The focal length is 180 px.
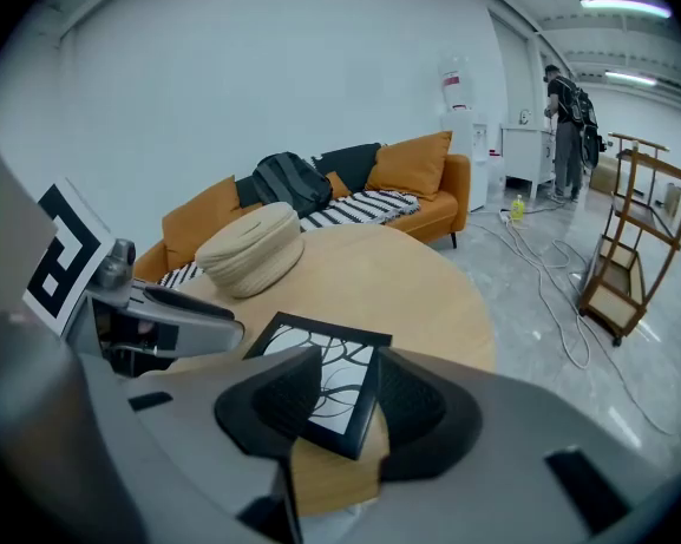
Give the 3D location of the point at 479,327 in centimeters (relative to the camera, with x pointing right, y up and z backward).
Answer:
(14.5, -6.0, -15.3)

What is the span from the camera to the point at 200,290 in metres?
0.358

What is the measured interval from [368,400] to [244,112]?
1.307 m

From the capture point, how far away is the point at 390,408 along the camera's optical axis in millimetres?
89

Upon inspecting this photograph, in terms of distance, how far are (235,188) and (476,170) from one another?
1.725 metres

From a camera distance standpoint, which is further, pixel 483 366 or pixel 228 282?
pixel 228 282

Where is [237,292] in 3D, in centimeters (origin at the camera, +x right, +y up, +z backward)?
(-17.3, -3.5, -27.6)

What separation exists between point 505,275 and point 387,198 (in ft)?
2.375

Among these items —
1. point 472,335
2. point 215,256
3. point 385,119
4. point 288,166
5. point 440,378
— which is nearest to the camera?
point 440,378

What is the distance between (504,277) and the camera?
69.0 centimetres

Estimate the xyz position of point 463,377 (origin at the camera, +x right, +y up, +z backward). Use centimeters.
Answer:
(5.2, -4.6, -6.1)

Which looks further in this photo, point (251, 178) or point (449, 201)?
point (251, 178)

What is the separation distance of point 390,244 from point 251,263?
243 mm

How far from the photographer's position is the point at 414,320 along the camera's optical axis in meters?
0.185

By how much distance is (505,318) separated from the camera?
1.793 ft

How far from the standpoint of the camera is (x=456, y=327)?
163mm

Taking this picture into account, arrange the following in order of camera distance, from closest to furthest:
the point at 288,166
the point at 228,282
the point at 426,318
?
the point at 426,318 < the point at 228,282 < the point at 288,166

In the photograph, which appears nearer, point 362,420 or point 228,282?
point 362,420

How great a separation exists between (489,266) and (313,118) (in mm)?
1336

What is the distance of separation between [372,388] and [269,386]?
0.101 metres

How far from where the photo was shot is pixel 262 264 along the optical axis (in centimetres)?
28.1

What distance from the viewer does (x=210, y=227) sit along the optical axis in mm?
744

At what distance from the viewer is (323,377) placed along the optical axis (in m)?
0.153
